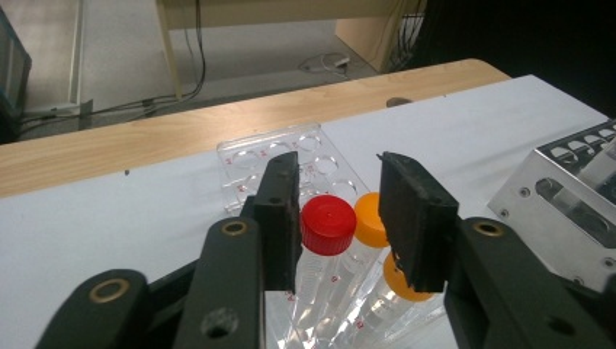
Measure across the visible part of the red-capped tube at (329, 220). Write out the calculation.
Actual size ≈ 2.0 cm
Edge pixels: (329, 195), (329, 255)
Apparent size = 255 − 195 = 60 px
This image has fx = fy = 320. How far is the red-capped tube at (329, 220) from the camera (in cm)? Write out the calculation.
Depth = focal length × actual size / apparent size = 320 × 2.0 / 60 = 10.7 cm
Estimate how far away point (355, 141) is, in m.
0.347
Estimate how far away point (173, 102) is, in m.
1.521
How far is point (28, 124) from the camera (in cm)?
130.3
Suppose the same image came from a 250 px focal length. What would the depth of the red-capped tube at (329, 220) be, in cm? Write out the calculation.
Depth = focal length × actual size / apparent size = 250 × 2.0 / 60 = 8.3 cm
